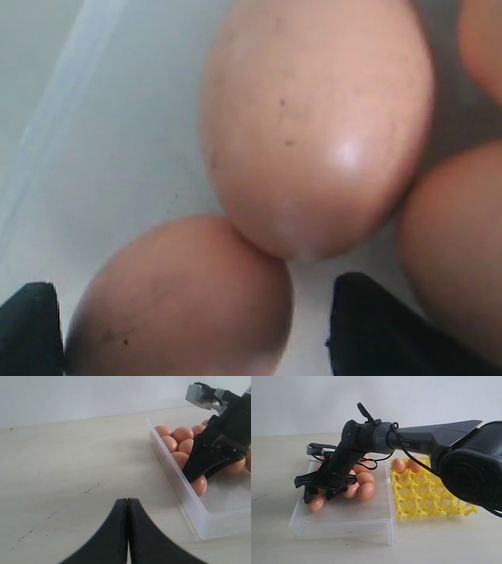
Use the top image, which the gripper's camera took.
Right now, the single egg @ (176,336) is 1.9 centimetres from the gripper tips.
